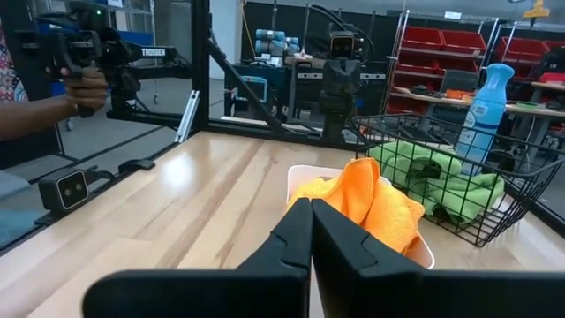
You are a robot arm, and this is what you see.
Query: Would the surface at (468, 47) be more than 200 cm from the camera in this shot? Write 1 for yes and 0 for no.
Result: 1
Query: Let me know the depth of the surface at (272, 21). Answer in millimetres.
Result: 3472 mm
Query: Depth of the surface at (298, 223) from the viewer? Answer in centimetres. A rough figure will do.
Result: 8 cm
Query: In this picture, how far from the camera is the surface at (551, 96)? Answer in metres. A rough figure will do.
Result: 3.08 m
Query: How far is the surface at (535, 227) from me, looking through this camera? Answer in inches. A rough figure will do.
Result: 18 in
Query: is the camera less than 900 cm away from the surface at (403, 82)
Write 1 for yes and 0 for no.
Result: 1
